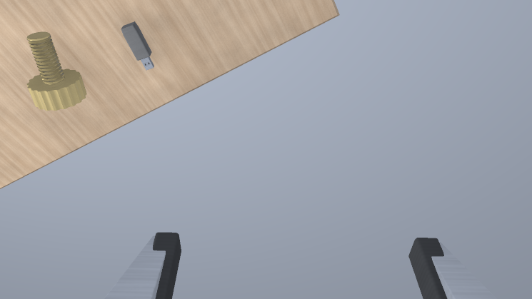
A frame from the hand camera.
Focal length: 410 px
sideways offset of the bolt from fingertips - Left: 8.0 inches
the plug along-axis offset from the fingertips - 11.3 inches
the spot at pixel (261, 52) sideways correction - Left: 0.5 inches
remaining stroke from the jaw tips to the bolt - 10.3 inches
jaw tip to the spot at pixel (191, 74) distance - 12.7 inches
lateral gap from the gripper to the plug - Left: 5.0 inches
